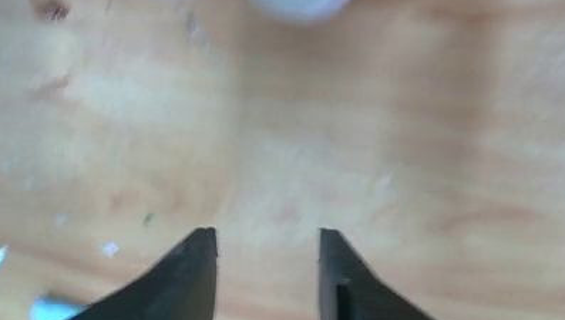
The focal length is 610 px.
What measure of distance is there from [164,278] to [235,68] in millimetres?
127

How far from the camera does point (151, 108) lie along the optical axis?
0.240 m

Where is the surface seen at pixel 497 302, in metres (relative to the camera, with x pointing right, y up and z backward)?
(0.076, -0.050, -0.214)

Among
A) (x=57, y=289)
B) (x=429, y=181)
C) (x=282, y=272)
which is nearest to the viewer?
(x=429, y=181)

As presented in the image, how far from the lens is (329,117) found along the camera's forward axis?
0.712 ft

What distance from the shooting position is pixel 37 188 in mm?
268

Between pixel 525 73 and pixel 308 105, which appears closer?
pixel 525 73

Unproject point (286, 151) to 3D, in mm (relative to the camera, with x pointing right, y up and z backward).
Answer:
(2, 3, -226)

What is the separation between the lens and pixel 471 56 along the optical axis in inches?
7.72

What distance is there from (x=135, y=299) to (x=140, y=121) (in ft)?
0.503

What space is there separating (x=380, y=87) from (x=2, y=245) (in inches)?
7.54

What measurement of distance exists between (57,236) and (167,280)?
0.183 m

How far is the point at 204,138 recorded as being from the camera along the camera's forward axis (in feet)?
0.773

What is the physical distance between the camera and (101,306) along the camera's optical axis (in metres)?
0.096

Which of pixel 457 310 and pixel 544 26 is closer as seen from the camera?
pixel 544 26

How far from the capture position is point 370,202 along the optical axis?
22.0cm

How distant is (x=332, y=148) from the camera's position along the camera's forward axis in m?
0.219

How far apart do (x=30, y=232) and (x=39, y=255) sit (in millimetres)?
11

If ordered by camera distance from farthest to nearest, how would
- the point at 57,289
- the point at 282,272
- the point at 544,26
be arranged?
1. the point at 57,289
2. the point at 282,272
3. the point at 544,26

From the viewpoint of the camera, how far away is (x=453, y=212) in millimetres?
211

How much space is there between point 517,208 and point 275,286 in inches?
3.78

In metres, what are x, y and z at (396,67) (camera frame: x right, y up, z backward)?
(0.038, 0.031, -0.205)
